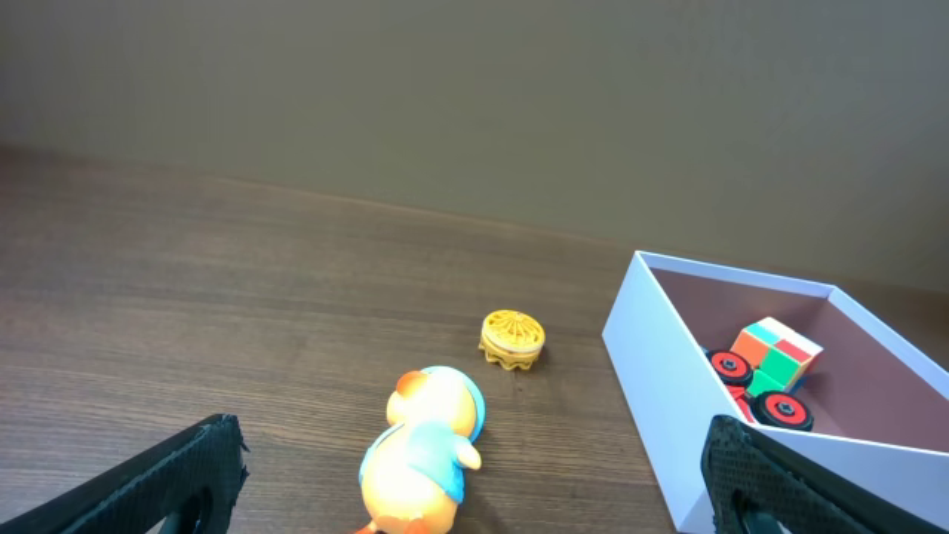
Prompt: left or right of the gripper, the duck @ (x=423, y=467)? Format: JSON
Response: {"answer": "left"}

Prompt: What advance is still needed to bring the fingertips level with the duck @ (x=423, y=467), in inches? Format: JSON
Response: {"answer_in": 3.7}

